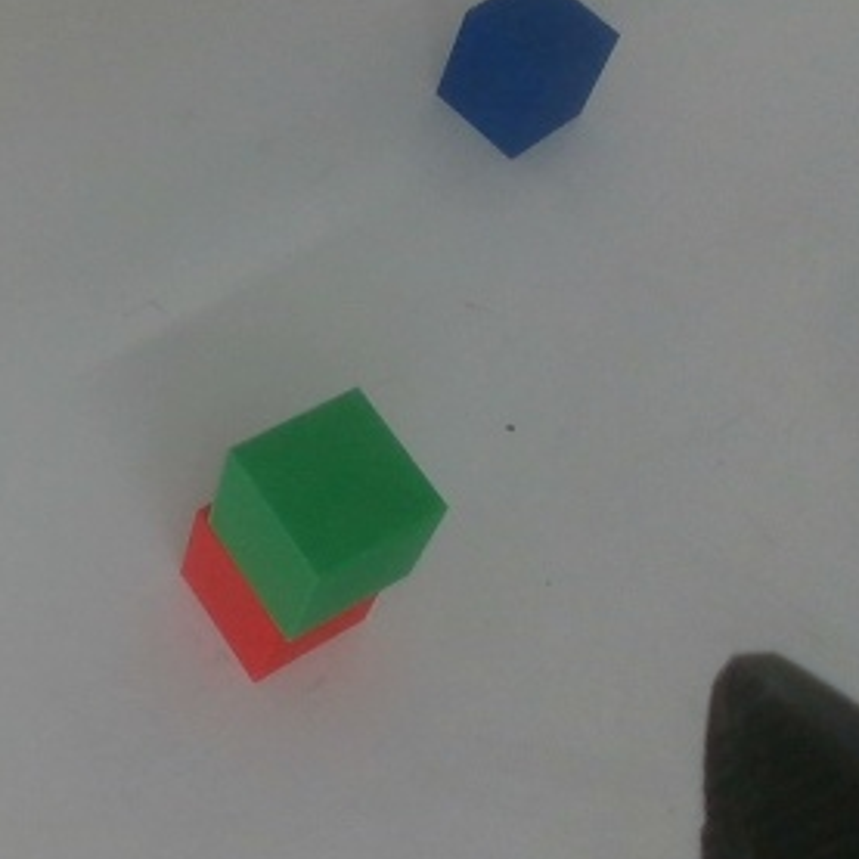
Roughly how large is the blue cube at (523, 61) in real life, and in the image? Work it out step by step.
Real size ≈ 7.2 cm
Edges: (469, 122), (579, 0)
Apparent size = √((579 − 469)² + (122 − 0)²) = 164 px
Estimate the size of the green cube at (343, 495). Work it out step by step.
Real size ≈ 6.6 cm
Edges: (240, 564), (408, 453)
Apparent size = √((408 − 240)² + (564 − 453)²) = 201 px
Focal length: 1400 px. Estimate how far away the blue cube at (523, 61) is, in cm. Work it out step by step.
Distance = focal length × real size / apparent size = 1400 × 7.2 / 164 = 61.5 cm
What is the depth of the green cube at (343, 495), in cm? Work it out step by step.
Distance = focal length × real size / apparent size = 1400 × 6.6 / 201 = 46.0 cm
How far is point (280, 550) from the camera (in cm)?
43.4
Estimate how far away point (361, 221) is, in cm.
62.1
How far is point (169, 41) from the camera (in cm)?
66.5
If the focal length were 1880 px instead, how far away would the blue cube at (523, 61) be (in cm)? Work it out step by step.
Distance = focal length × real size / apparent size = 1880 × 7.2 / 164 = 82.5 cm
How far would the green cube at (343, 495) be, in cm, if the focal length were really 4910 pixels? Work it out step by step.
Distance = focal length × real size / apparent size = 4910 × 6.6 / 201 = 161.2 cm
